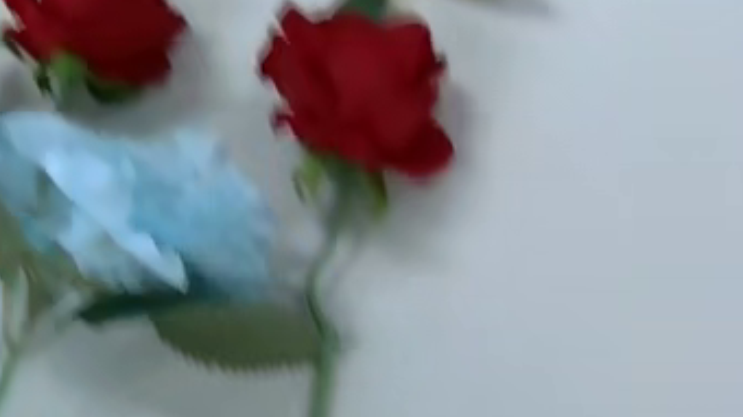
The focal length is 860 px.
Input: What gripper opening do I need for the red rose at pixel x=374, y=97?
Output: 77mm.
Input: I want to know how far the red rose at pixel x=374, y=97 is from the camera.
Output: 356mm.
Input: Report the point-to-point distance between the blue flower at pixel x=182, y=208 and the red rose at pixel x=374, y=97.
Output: 89mm.
